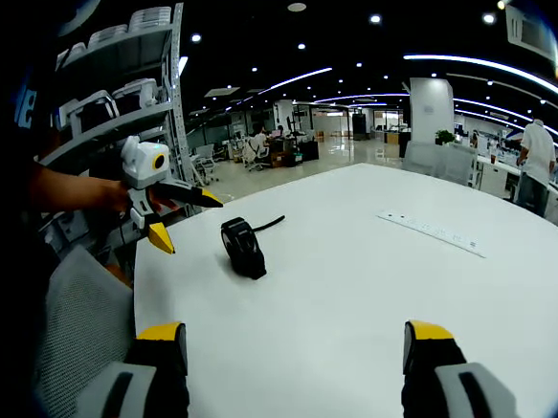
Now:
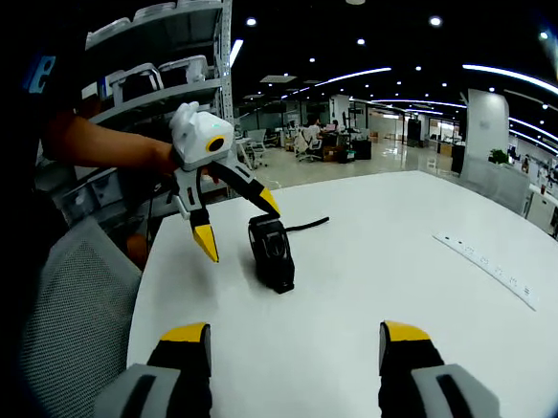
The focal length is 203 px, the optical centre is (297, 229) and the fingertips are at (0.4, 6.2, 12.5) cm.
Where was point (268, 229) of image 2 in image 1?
[238, 228]
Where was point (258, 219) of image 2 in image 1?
[229, 223]
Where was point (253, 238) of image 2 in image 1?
[227, 239]
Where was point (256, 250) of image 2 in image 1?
[230, 248]
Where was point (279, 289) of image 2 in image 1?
[254, 276]
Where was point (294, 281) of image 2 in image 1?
[265, 267]
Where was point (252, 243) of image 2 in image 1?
[225, 243]
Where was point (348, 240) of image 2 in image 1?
[304, 231]
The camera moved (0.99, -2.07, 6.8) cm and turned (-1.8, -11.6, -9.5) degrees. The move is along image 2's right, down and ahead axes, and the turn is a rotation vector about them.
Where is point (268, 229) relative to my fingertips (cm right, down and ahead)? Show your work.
Same point in image 1: (238, 228)
Lens distortion: too large to triangulate
Depth by eye ≈ 26.2 cm
Right of the camera = (x − centre x) × depth / focal length = (268 − 297) × 26.2 / 203 = -3.7 cm
Down from the camera = (y − centre y) × depth / focal length = (229 − 229) × 26.2 / 203 = 0.0 cm
Offset = (right, down, depth) − fingertips = (-3.7, 0.0, 26.2) − (0.4, 6.2, 12.5) = (-4.1, -6.2, 13.7) cm
Is that point where the fingertips would close? no
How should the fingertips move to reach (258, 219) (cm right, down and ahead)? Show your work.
Same point in image 1: (229, 223)
Lens distortion: too large to triangulate
Depth by eye ≈ 27.7 cm
Right of the camera = (x − centre x) × depth / focal length = (258 − 297) × 27.7 / 203 = -5.3 cm
Down from the camera = (y − centre y) × depth / focal length = (219 − 229) × 27.7 / 203 = -1.4 cm
Offset = (right, down, depth) − fingertips = (-5.3, -1.4, 27.7) − (0.4, 6.2, 12.5) = (-5.7, -7.6, 15.2) cm
Is that point where the fingertips would close? no
